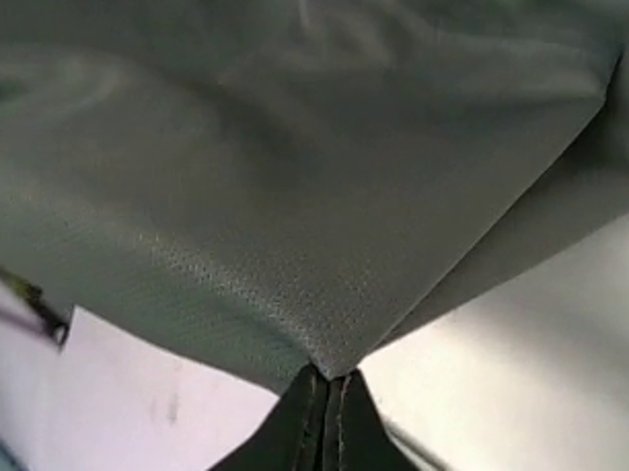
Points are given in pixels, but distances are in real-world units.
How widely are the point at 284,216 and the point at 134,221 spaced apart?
31 mm

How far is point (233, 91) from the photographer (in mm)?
225

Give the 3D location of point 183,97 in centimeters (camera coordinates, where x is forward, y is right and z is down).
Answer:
(20.8, -3.2, -3.4)

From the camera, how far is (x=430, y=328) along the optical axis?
0.335 meters

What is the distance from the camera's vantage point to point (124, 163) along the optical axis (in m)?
0.188

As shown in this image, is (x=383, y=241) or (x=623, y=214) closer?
(x=383, y=241)

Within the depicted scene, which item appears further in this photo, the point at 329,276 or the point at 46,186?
the point at 46,186

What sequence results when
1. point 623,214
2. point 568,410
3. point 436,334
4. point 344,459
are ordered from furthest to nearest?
point 436,334, point 568,410, point 623,214, point 344,459

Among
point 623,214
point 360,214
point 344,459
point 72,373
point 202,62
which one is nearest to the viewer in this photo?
point 344,459

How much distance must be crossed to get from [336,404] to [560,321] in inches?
7.81

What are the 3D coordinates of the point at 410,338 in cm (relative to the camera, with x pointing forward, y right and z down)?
(34.3, 4.1, 4.4)

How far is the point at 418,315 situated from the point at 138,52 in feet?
0.396

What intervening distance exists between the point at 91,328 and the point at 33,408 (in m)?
0.120

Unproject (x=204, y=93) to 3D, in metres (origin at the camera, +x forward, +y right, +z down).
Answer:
(0.215, -0.028, -0.037)

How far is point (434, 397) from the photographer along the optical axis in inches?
13.46

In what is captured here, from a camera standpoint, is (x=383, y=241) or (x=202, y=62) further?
(x=202, y=62)

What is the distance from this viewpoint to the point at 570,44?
25.1 cm

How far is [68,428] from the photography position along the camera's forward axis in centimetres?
55.0

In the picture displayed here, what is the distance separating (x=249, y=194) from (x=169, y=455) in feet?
1.107

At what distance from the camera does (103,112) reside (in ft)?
0.666

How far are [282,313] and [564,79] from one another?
14.5 centimetres

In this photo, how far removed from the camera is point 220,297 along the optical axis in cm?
15.5

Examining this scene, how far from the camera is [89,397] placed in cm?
52.1
